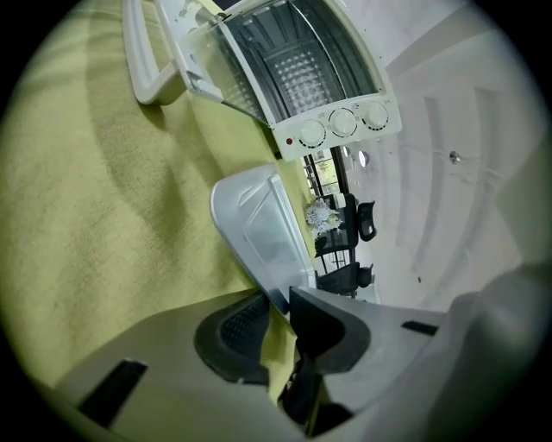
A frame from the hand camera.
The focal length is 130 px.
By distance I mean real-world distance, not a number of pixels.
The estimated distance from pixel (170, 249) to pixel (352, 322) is 11.1cm.
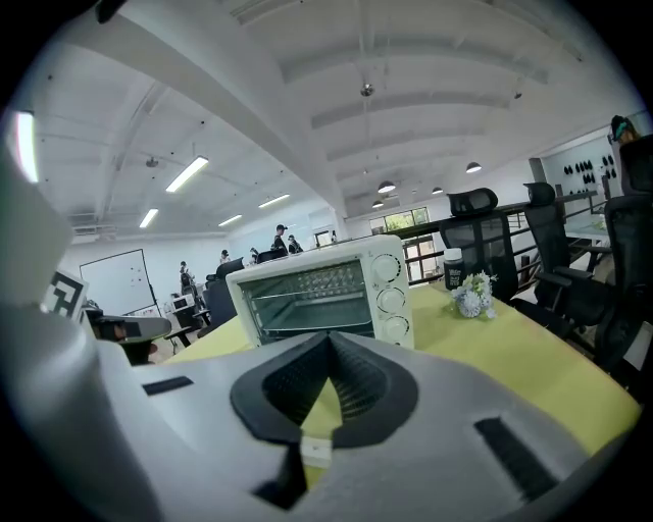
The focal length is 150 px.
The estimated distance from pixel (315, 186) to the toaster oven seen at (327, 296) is 269.7cm.
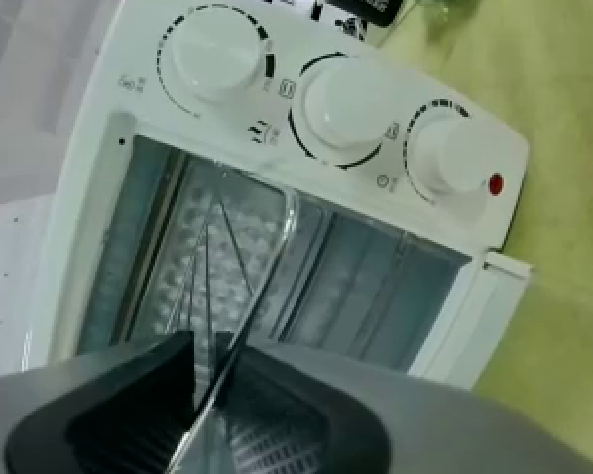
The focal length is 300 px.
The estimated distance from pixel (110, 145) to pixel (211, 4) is 8.3cm.
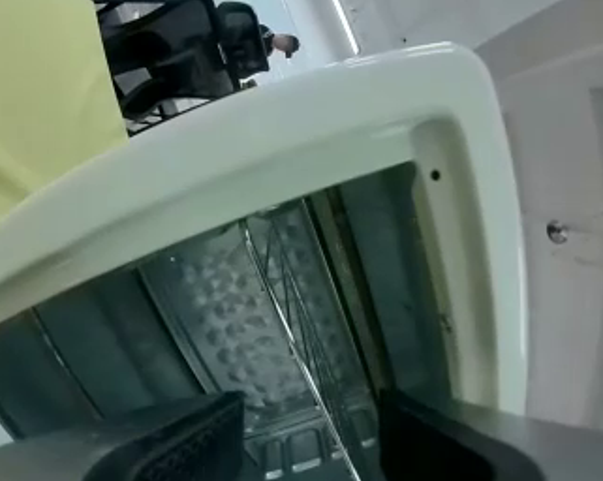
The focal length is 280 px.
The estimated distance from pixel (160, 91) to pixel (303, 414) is 140.0cm.
